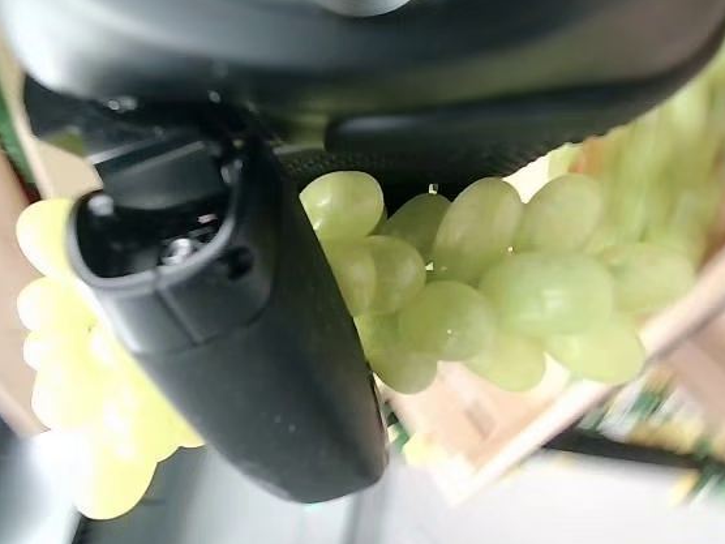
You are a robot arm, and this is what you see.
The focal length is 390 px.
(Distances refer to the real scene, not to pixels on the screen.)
As the crow flies, point (x=723, y=211) to point (x=712, y=118) is 41 millimetres.
The direct distance between point (x=524, y=138) and point (x=612, y=55) works out to 15 millimetres.
Straight-line distance, point (x=503, y=231) to point (x=236, y=418): 80 millimetres.
The range from the camera to point (x=612, y=55) is 50 millimetres.
When point (x=524, y=138) and point (x=712, y=118) are compared by camera distance, the farther is point (x=712, y=118).
The distance from the camera to point (x=503, y=231) is 106 millimetres.
The estimated depth of point (x=357, y=446) from the camera is 88 millimetres.
